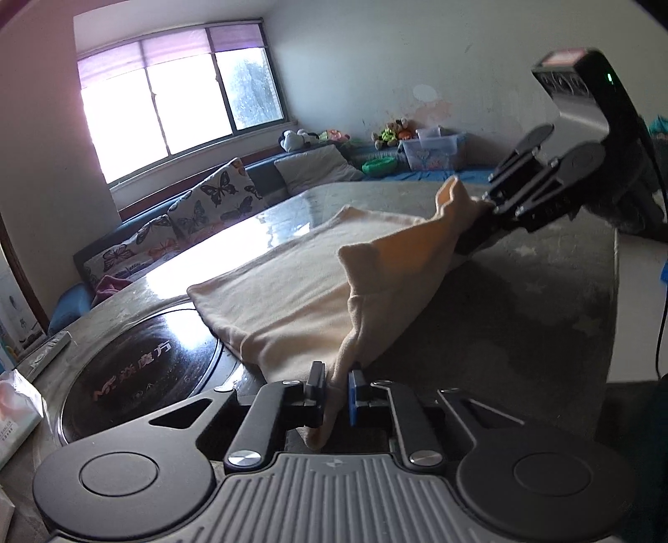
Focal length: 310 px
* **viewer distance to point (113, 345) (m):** 0.33
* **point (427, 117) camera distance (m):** 2.00
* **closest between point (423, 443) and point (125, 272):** point (423, 443)
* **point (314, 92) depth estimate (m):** 2.55
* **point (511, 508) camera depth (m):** 0.04
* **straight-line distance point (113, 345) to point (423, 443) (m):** 0.41
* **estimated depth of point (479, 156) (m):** 1.90
